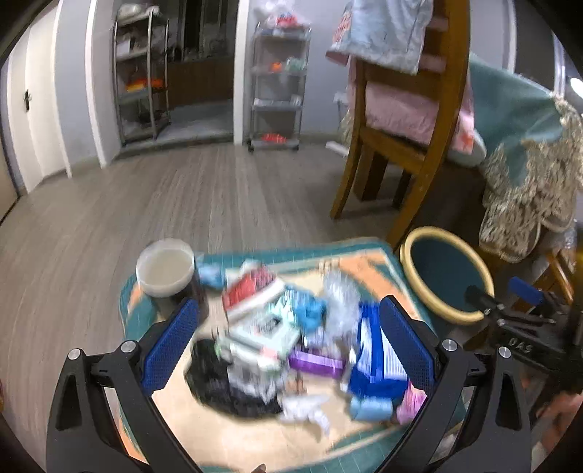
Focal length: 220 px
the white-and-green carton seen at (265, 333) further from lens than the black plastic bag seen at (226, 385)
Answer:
Yes.
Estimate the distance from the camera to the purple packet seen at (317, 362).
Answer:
0.260 m.
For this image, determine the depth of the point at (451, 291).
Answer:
0.492 m.
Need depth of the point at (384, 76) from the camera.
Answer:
0.461 m.
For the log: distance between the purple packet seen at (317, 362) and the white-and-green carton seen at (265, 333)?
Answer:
0.081 m.
